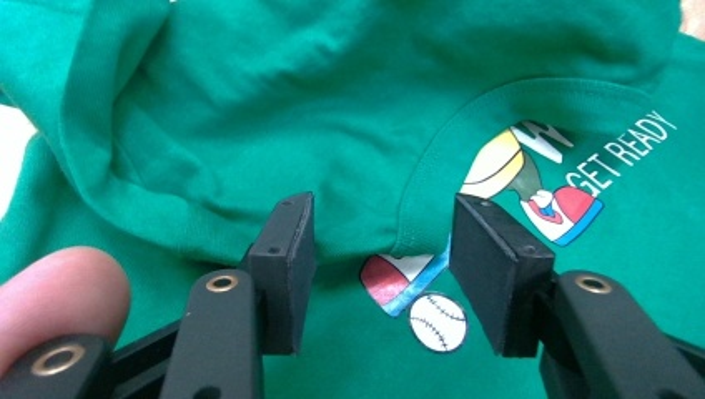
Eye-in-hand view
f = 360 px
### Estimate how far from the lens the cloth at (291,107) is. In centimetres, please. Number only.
13.9

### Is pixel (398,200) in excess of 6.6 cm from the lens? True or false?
true

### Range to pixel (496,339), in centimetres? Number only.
7.4

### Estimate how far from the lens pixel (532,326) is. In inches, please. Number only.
2.8

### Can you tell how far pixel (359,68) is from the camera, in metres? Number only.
0.137

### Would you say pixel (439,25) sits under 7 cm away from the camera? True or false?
false

